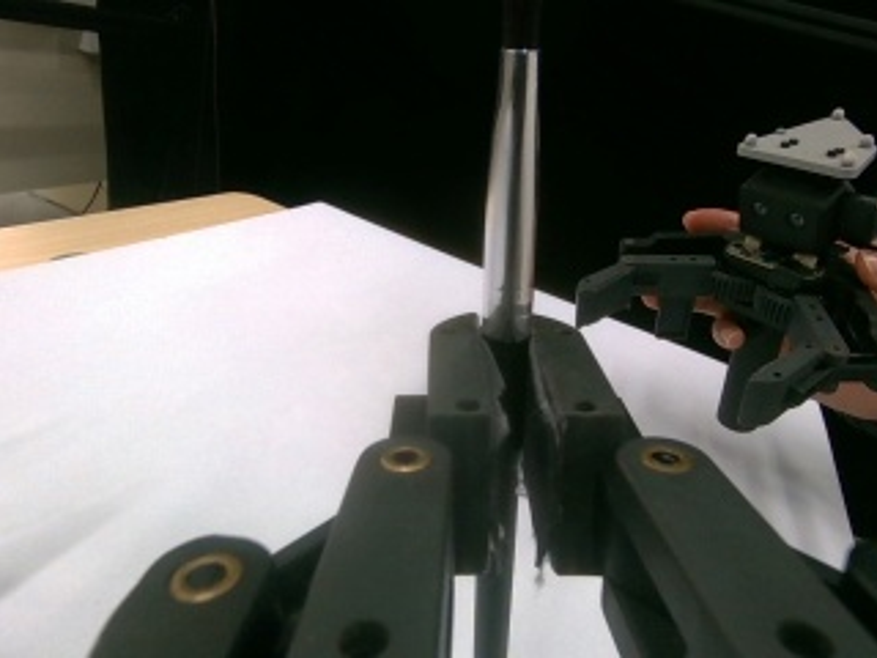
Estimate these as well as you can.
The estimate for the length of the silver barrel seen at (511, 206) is 4.3 centimetres.
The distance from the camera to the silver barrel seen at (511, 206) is 8.8 centimetres.
